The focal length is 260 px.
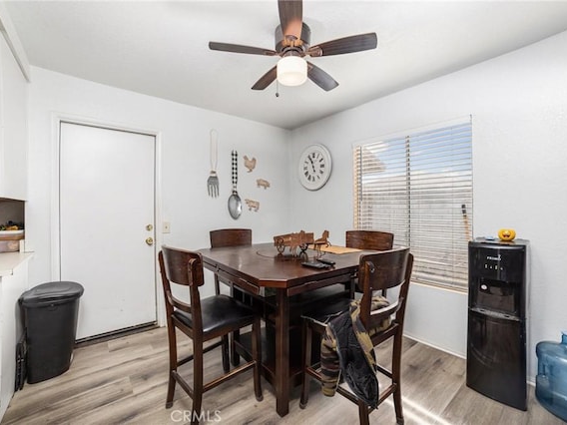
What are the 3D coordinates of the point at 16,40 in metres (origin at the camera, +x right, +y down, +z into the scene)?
(-1.78, -1.15, 1.75)

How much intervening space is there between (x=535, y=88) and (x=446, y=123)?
560 mm

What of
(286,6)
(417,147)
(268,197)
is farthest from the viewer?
(268,197)

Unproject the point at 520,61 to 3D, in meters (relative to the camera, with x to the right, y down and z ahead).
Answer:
(1.68, -1.07, 1.85)

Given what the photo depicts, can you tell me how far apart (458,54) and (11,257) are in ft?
11.5

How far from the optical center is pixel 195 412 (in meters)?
1.37

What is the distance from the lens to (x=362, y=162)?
2.94 m

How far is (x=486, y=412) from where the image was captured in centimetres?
153

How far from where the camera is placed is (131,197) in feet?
8.53

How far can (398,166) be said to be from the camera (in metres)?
2.59

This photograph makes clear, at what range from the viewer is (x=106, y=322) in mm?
2471

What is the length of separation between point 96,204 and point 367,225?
8.94ft

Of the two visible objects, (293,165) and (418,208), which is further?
(293,165)

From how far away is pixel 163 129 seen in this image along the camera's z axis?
2.75 metres

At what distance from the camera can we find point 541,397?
63.0 inches

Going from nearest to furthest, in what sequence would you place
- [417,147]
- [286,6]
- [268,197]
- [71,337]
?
[286,6]
[71,337]
[417,147]
[268,197]

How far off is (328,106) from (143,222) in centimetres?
236

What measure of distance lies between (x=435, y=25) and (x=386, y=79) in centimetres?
68

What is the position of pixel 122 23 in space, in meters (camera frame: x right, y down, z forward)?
(-1.00, -1.18, 1.63)

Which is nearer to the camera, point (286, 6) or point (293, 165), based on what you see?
point (286, 6)

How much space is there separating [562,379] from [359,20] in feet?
7.99

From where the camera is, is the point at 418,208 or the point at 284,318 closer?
the point at 284,318

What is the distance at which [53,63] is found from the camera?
2087 mm
